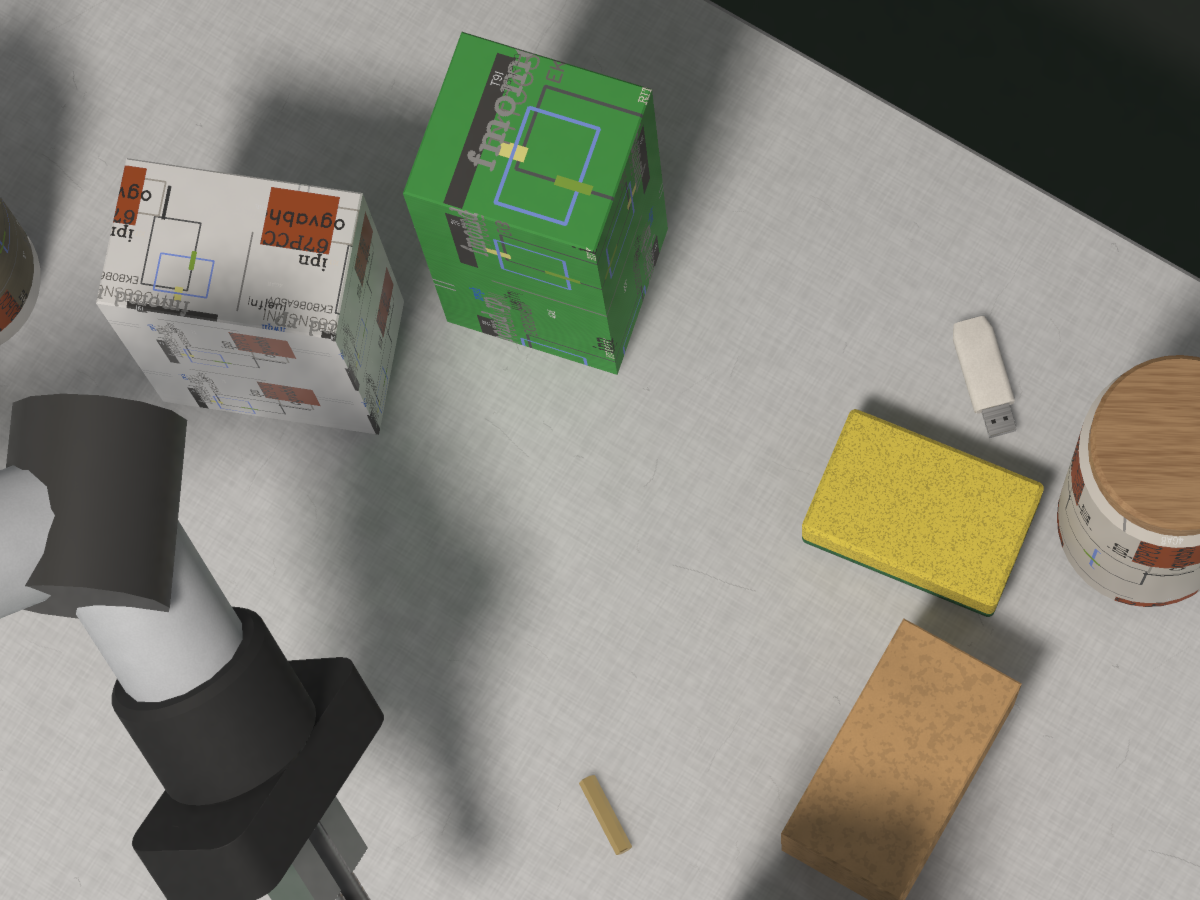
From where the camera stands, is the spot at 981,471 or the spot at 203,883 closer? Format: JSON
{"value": "spot at 203,883"}
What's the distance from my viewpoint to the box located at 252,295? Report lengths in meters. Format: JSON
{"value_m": 1.42}
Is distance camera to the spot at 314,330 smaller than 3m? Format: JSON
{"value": true}
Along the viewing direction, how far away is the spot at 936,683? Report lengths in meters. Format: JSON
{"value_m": 1.47}
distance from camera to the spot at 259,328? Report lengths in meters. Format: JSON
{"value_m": 1.42}
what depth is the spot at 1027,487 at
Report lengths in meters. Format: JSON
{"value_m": 1.52}
